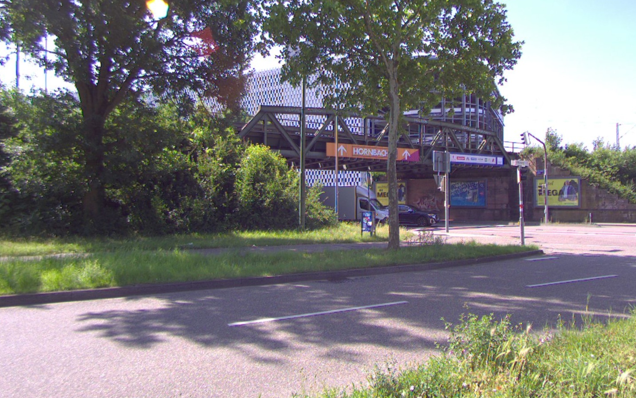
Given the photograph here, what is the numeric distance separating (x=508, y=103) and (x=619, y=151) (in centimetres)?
3367

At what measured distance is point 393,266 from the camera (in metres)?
10.9

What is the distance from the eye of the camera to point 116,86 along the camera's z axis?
19382mm

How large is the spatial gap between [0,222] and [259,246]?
37.1 ft

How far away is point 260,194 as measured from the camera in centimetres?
2207

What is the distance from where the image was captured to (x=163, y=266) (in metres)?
9.42

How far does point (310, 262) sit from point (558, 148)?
41.1 m

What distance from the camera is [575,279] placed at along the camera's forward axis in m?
8.69

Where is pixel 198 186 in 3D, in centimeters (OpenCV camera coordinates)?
(-598, -61, 2215)

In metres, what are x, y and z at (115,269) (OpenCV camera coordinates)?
(-3.89, 1.30, 8.57)

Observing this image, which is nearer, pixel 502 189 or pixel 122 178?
pixel 122 178

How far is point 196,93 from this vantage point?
1874 centimetres

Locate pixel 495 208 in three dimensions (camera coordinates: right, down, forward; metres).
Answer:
(17.84, 0.91, 43.53)

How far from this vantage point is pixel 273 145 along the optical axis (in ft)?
111

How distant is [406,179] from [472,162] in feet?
28.1

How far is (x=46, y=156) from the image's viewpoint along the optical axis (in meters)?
17.2

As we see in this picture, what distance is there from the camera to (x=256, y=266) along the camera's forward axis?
32.6 ft

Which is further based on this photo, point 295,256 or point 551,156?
point 551,156

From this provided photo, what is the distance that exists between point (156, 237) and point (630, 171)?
146 ft

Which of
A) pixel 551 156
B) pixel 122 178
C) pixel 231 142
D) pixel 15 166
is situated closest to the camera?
pixel 15 166

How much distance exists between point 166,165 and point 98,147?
9.70 feet

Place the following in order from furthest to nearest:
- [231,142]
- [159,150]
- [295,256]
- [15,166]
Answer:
[231,142] > [159,150] > [15,166] > [295,256]

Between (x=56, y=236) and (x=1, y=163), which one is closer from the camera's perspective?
(x=56, y=236)
